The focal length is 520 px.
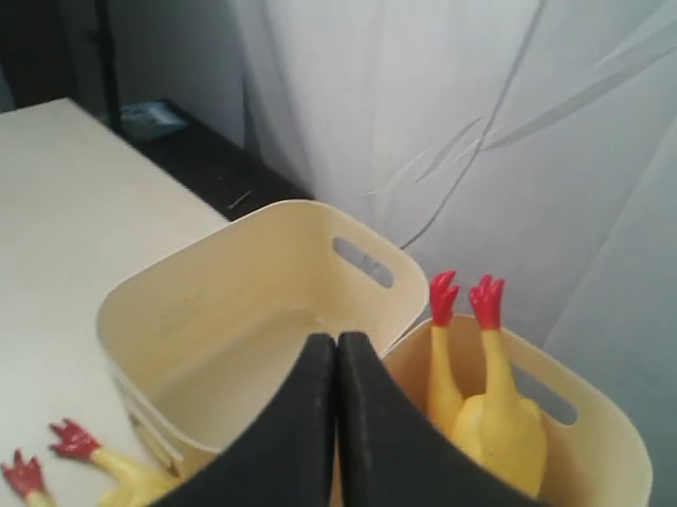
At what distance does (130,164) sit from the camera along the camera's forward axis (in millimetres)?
752

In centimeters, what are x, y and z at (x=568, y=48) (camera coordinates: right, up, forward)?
(19.0, 15.1, 43.2)

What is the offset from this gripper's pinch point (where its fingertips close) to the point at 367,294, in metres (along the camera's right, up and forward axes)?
(0.031, -0.030, 0.393)

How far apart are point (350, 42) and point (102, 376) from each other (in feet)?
1.452

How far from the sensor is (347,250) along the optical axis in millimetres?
531

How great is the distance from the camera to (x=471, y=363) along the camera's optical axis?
0.414 metres

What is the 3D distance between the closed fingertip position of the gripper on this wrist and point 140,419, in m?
0.307

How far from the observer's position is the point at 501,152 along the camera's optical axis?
1.711 ft

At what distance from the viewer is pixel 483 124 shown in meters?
0.521

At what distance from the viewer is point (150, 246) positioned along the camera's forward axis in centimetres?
62.9

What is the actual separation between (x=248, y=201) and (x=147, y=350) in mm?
607

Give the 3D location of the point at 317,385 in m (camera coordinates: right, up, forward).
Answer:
(-0.003, -0.027, 0.091)

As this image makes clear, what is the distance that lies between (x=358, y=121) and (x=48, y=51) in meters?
1.467

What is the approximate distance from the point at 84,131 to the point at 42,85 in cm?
107.9

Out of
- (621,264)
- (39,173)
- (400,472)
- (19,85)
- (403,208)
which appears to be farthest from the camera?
(19,85)

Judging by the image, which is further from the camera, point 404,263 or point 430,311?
point 404,263

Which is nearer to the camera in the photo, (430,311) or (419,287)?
(430,311)

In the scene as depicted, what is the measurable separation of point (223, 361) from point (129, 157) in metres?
0.391

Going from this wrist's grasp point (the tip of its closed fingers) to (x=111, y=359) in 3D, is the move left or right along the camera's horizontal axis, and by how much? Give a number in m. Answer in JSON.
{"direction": "left", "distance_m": 0.148}

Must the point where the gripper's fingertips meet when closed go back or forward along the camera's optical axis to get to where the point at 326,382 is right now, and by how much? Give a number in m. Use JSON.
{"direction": "back", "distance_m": 0.028}

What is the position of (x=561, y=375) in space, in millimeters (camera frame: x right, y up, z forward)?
(167, -108, 391)

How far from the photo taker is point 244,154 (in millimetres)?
1149

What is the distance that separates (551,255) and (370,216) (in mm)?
254

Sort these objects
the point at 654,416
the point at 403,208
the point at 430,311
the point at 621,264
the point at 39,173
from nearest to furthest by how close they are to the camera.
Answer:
the point at 430,311, the point at 621,264, the point at 654,416, the point at 403,208, the point at 39,173

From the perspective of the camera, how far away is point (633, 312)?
49.7 centimetres

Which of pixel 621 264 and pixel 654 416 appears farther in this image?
pixel 654 416

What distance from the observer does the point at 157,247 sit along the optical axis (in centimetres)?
62.9
